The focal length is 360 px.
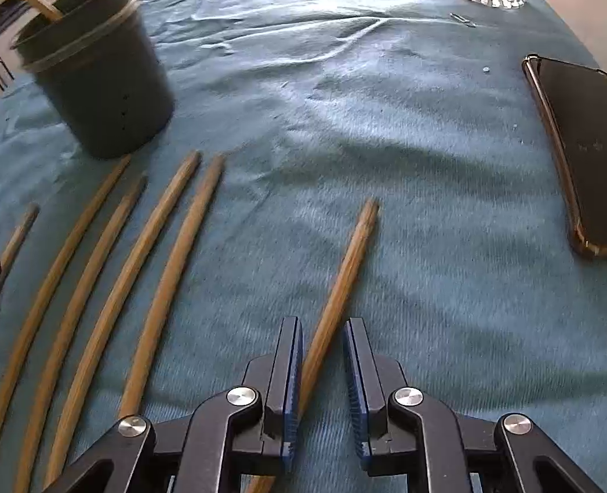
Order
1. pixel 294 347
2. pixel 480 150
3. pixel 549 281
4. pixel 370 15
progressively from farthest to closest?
pixel 370 15 > pixel 480 150 > pixel 549 281 > pixel 294 347

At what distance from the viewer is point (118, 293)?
14.8 cm

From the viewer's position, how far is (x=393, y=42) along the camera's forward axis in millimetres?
223

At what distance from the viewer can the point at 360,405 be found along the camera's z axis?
7.8cm

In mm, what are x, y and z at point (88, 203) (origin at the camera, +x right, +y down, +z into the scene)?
(-131, -25, 188)

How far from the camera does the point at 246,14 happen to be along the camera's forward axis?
0.280 meters

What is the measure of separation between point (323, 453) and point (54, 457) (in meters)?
0.122

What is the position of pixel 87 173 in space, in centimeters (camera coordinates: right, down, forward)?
(-14.4, -4.7, 20.2)

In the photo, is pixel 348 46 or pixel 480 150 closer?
pixel 480 150

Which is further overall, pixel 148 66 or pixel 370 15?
pixel 370 15

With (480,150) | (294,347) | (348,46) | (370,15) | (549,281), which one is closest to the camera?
(294,347)

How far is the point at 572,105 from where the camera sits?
0.531 feet

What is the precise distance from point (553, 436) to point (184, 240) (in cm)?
17.6

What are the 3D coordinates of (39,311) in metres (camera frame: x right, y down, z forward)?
(-0.143, 0.036, 0.152)

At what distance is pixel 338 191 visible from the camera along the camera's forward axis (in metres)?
0.163

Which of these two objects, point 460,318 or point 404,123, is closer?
point 460,318

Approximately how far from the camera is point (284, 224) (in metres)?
0.158

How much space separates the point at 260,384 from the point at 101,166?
190 millimetres

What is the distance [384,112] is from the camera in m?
0.185

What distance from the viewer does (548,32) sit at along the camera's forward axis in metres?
0.221

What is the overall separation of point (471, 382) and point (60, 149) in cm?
30.1

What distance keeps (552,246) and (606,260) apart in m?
0.033

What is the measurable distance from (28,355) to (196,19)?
0.327m
